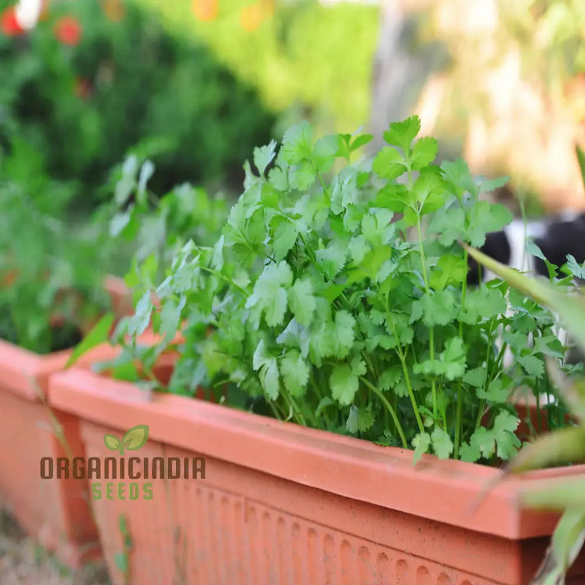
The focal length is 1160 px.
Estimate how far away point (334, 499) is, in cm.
89.3
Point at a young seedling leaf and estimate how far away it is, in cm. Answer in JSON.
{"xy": [92, 339], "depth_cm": 111.3}
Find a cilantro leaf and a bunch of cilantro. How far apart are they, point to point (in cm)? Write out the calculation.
Cilantro leaf: pixel (272, 292), depth ≈ 85.4 cm
Bunch of cilantro: pixel (353, 298), depth ≈ 88.8 cm
Gap in the image plane ≈ 6.2 cm
Depth gap = 88.8 - 85.4 = 3.4 cm
Distance = √(gap in the image plane² + depth gap²) = √(6.2² + 3.4²) = 7.1 cm
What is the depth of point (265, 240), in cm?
90.7
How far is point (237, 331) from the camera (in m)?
0.952
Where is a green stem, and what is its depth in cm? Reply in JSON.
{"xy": [460, 379], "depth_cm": 87.2}
